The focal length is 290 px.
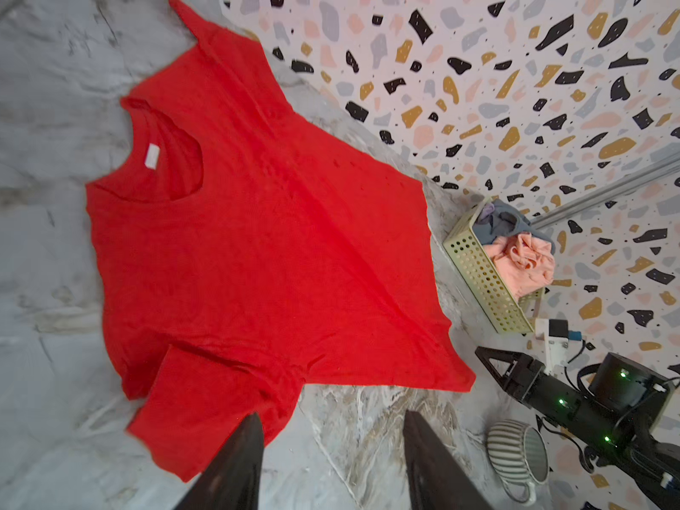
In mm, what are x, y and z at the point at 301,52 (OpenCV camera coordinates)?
(-77, -379, 591)

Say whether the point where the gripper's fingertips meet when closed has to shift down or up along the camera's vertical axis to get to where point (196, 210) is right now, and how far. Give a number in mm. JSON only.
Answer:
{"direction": "up", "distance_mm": 107}

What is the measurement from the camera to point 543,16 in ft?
1.70

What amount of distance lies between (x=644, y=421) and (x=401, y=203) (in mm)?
491

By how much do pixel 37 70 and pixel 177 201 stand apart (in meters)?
0.19

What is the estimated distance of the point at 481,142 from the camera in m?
0.73

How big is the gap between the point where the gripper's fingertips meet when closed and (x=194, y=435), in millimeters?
262

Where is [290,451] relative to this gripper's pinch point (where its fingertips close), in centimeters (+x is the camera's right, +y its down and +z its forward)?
(-5.9, 17.0, 24.6)

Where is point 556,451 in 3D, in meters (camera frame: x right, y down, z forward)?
(0.533, 0.453, 0.693)

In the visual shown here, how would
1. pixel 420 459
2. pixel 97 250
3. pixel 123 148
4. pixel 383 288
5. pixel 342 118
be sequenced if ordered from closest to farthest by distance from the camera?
pixel 420 459, pixel 97 250, pixel 123 148, pixel 383 288, pixel 342 118

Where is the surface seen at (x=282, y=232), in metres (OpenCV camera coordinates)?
(-0.088, -0.031, 0.439)

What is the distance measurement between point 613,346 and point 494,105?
60.3 cm

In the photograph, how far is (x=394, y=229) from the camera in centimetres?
61.0

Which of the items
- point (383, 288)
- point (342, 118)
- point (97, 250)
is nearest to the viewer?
point (97, 250)

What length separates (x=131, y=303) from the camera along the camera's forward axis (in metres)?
0.29

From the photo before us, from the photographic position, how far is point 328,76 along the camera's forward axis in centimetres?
62.5

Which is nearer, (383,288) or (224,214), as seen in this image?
(224,214)

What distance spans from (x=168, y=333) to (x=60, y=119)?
25.2cm

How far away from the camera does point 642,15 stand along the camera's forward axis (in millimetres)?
507

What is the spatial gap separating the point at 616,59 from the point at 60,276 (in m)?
0.91

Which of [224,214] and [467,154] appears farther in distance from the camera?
[467,154]

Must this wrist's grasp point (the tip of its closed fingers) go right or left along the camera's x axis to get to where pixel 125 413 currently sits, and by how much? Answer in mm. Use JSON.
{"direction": "left", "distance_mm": 203}

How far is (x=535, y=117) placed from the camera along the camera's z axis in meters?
0.66

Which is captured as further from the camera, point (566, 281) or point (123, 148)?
point (566, 281)

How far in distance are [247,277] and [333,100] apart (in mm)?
454

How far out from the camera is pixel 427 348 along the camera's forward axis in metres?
0.55

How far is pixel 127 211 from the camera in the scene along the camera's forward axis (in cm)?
31.6
